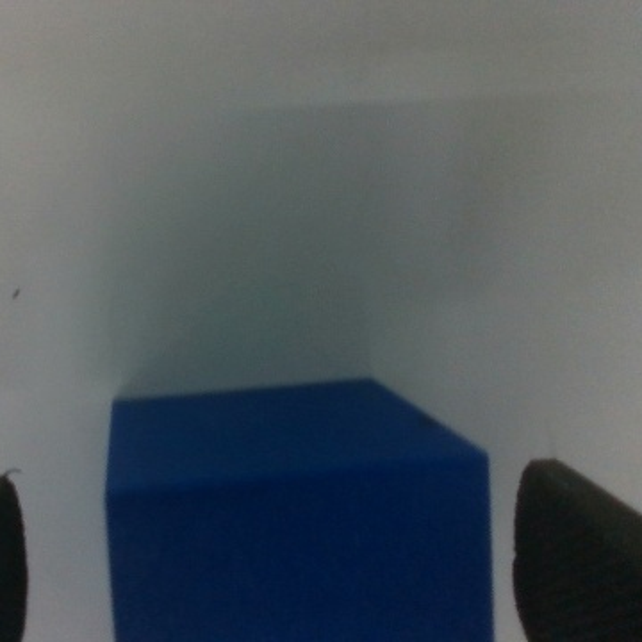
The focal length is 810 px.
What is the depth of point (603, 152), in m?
0.165
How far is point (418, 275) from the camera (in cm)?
16.2
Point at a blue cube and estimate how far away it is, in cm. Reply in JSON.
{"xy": [296, 498], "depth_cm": 11.3}
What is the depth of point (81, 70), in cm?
14.7
